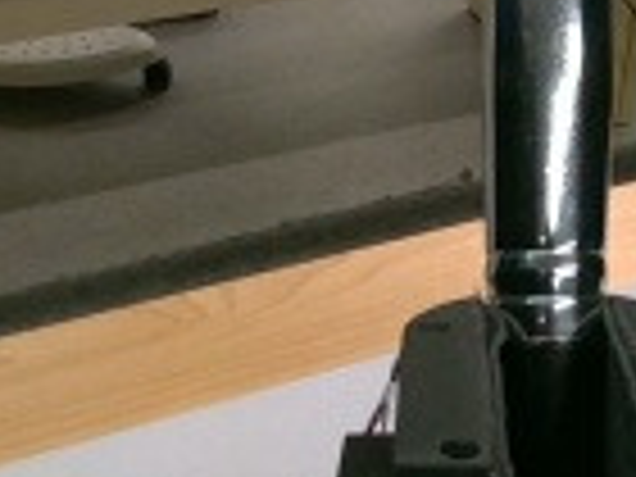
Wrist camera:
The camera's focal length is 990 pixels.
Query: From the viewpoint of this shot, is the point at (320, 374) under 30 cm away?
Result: no
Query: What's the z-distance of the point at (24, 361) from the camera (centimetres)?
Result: 42.8
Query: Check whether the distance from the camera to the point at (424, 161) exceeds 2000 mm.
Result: no
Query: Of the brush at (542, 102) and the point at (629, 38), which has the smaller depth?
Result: brush at (542, 102)
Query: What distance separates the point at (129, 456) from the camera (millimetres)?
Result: 353
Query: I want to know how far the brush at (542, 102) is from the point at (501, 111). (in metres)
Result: 0.004
